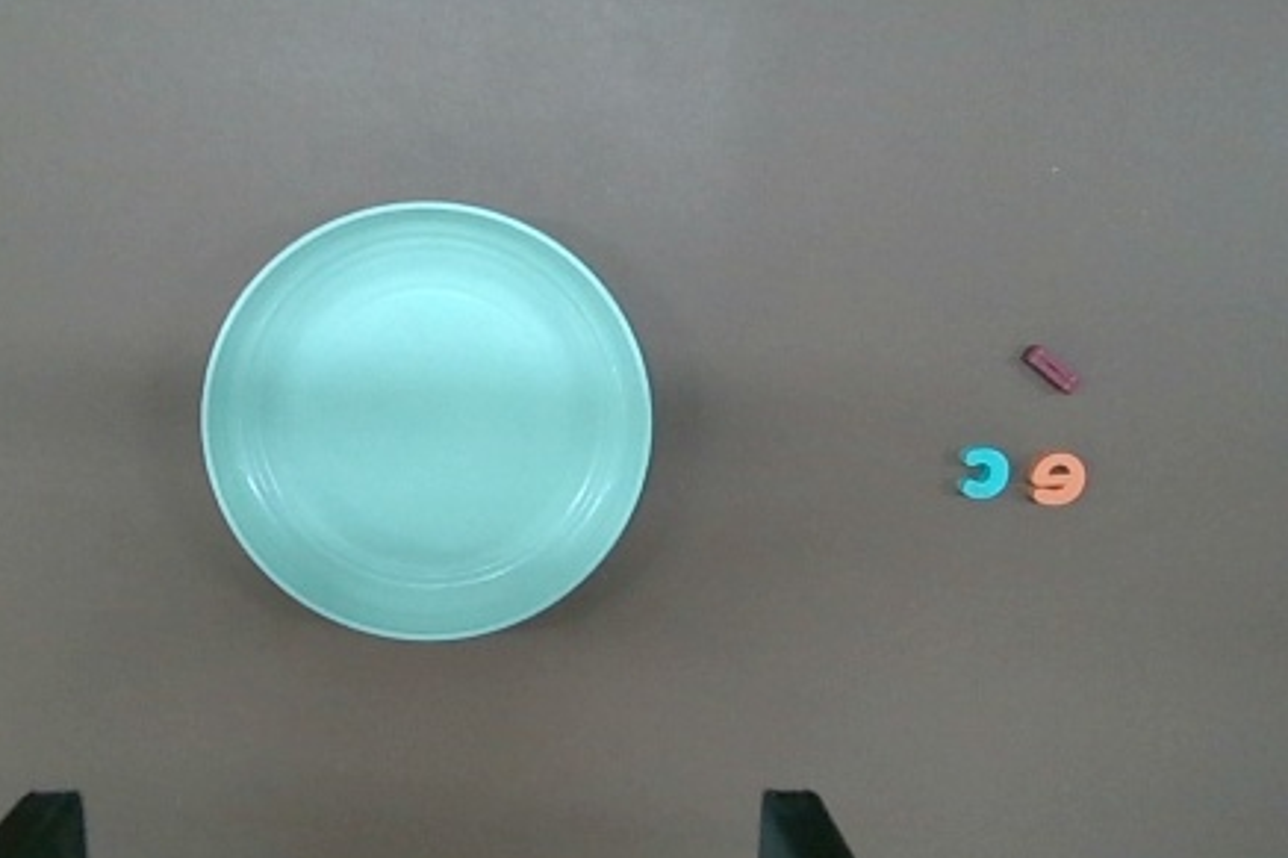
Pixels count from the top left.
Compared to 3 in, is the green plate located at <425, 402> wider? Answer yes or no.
Yes
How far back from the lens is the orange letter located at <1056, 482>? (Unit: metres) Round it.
0.53
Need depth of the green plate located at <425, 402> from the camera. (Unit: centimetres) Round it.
52
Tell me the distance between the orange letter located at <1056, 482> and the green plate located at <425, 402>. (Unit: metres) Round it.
0.30
